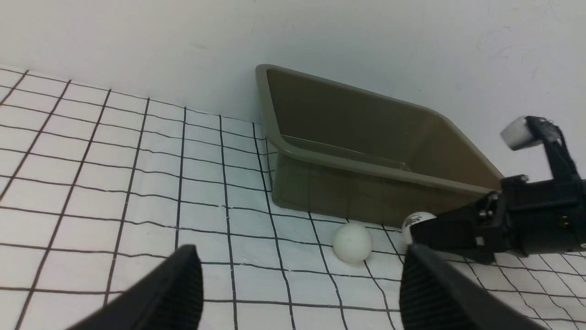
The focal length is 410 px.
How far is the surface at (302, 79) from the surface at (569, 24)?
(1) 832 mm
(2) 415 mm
(2) 415 mm
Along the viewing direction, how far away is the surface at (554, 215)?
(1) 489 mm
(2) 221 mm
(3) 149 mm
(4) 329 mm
(4) 329 mm
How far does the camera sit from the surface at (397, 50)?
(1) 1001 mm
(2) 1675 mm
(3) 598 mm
(3) 598 mm
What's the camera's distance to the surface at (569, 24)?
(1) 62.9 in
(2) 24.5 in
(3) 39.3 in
(2) 24.5 in
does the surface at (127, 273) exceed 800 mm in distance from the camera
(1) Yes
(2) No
(2) No
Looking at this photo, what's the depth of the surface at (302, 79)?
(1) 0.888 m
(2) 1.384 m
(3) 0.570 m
(3) 0.570 m
